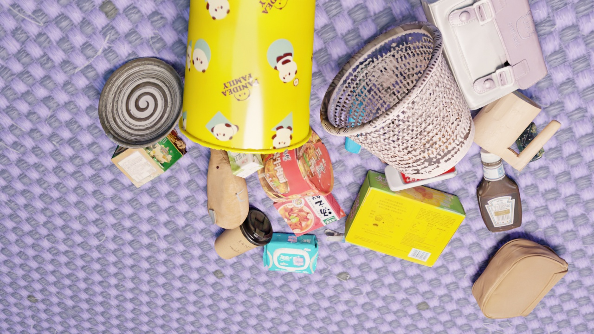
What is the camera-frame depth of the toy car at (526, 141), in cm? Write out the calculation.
Edges: (528, 125), (540, 158)
Real size across the line of sight ~ 6.6 cm
Apparent size = sqrt((540 - 528)**2 + (158 - 125)**2) = 35 px
Focal length ~ 430 px
Distance = focal length * real size / apparent size = 430 * 6.6 / 35 = 81.1 cm
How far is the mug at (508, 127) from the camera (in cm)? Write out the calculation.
Edges: (483, 107), (537, 152)
Real size across the line of sight ~ 12.6 cm
Apparent size = sqrt((537 - 483)**2 + (152 - 107)**2) = 70 px
Distance = focal length * real size / apparent size = 430 * 12.6 / 70 = 77.4 cm
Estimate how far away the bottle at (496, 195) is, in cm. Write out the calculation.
Edges: (484, 150), (501, 231)
Real size across the line of sight ~ 17.0 cm
Apparent size = sqrt((501 - 484)**2 + (231 - 150)**2) = 83 px
Distance = focal length * real size / apparent size = 430 * 17.0 / 83 = 88.1 cm
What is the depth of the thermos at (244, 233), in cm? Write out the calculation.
Edges: (220, 257), (266, 216)
Real size across the line of sight ~ 14.1 cm
Apparent size = sqrt((266 - 220)**2 + (257 - 216)**2) = 62 px
Distance = focal length * real size / apparent size = 430 * 14.1 / 62 = 97.8 cm
